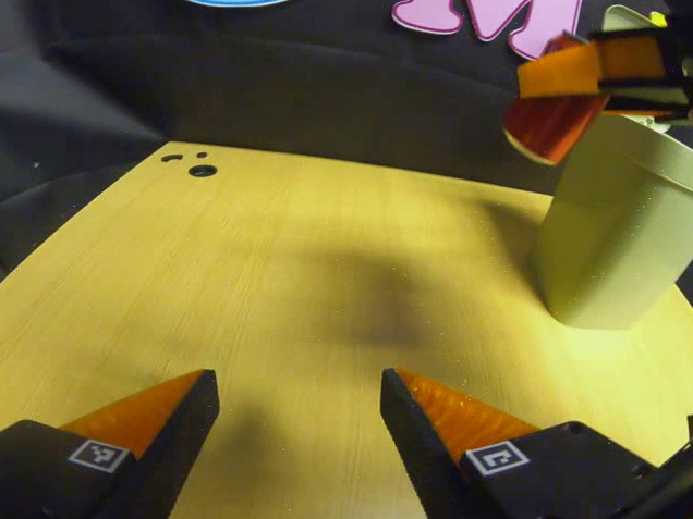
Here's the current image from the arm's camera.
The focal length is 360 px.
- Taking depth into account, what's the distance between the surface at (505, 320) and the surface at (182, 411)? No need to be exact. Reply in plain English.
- Roughly 39 cm.
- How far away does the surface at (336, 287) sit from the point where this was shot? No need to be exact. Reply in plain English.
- About 41 cm.
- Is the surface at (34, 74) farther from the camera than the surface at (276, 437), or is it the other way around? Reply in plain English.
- I think the surface at (34, 74).
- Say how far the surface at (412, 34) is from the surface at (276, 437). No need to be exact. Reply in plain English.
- Around 63 cm, point to point.
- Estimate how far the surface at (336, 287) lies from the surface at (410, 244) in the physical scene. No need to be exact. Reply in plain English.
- Roughly 16 cm in a straight line.
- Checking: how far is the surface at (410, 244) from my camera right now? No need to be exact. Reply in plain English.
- Maybe 50 cm.
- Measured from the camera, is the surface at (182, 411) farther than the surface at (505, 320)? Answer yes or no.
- No
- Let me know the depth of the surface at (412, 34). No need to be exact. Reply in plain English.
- It's 45 cm away.
